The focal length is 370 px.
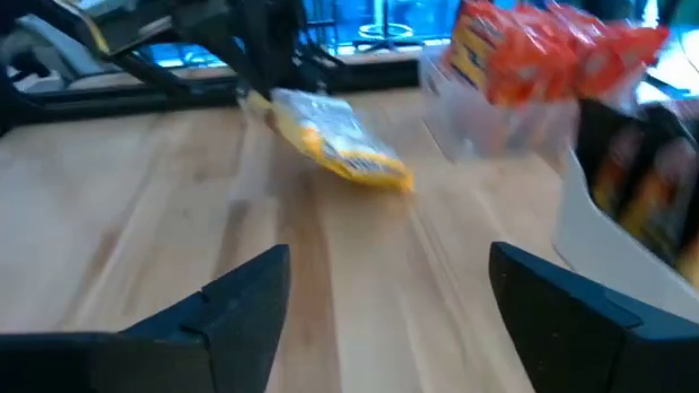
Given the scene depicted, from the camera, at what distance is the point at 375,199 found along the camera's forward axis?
0.333 meters

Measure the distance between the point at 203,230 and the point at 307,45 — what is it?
0.313 meters

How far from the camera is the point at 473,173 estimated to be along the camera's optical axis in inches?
14.00

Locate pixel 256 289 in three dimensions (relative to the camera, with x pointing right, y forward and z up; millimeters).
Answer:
(-20, 79, -20)

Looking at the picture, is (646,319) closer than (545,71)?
Yes

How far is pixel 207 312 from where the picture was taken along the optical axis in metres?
0.066

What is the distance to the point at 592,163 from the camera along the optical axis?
226 millimetres

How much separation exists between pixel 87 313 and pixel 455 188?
0.304 metres

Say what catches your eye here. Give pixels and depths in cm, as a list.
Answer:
- packet [334,143]: 26.8 cm

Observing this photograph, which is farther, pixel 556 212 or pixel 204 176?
pixel 204 176

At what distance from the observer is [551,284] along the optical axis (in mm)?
76

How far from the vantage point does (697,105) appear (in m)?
0.184

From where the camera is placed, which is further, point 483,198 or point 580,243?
point 483,198

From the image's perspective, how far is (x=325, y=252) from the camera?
286 millimetres

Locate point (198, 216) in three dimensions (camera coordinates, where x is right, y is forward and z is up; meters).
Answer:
(-0.135, 0.330, -0.018)

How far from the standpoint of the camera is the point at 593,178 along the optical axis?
0.748 ft

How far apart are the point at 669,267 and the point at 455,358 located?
12.4 cm

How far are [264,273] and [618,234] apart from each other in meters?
0.214
